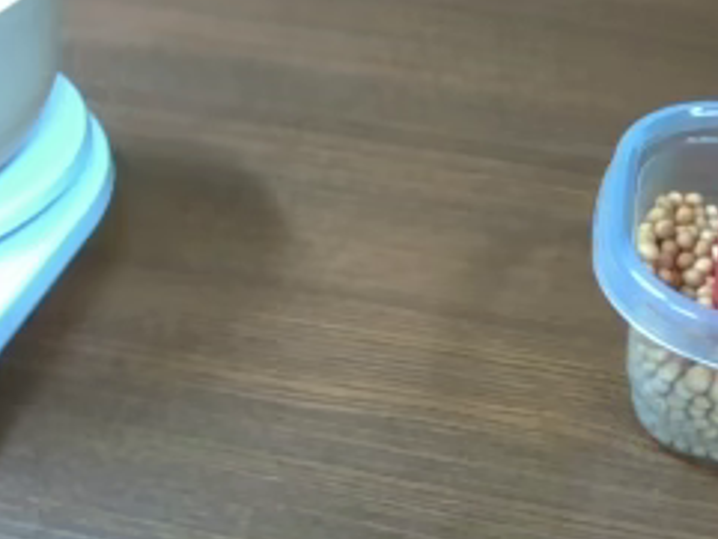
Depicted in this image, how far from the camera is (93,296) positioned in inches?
14.32

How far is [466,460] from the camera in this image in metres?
0.30

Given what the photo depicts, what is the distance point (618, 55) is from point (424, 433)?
0.27m

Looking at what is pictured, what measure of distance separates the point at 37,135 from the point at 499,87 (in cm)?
21.0

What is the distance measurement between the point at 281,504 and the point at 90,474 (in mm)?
57

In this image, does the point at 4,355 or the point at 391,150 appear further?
the point at 391,150

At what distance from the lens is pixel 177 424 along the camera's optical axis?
1.038ft

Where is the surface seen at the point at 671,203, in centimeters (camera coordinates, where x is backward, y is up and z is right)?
(-31.2, 2.2, 10.5)

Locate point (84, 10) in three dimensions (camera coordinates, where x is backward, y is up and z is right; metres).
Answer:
(-0.533, 0.133, -0.136)

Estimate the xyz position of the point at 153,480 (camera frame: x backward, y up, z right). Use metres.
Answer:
(-0.301, -0.062, -0.058)

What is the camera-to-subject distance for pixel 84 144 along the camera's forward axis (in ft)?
1.24

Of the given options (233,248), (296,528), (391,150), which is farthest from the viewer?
(391,150)

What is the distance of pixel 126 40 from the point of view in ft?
1.67

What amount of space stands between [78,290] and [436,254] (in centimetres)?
12.7

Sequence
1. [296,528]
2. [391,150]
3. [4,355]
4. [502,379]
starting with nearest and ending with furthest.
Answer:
[296,528] → [502,379] → [4,355] → [391,150]

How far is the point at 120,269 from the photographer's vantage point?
374 mm

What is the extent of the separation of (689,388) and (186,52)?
1.066 ft

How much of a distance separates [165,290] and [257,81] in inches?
5.74

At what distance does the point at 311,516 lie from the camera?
0.29 metres

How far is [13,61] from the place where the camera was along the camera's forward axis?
1.046 ft

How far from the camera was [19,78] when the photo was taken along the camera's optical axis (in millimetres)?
327

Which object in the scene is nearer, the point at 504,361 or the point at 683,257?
the point at 683,257

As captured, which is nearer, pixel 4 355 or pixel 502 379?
pixel 502 379
